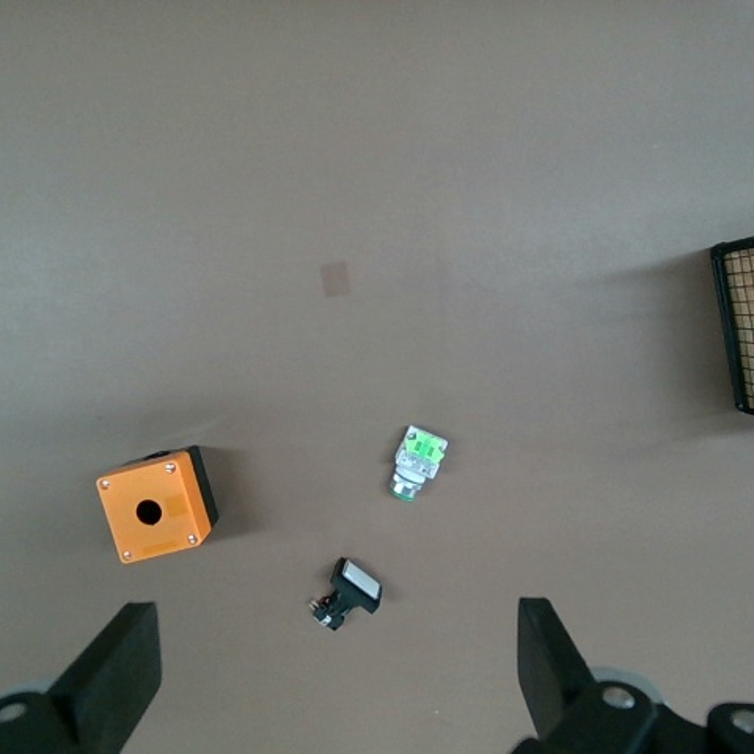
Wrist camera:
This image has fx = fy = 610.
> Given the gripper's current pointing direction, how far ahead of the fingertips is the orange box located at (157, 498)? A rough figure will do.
34 cm
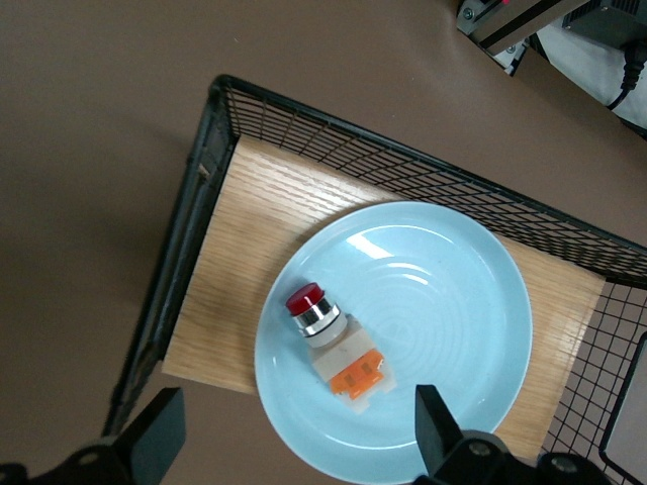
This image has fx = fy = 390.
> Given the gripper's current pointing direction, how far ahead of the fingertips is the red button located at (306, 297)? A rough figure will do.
6 cm
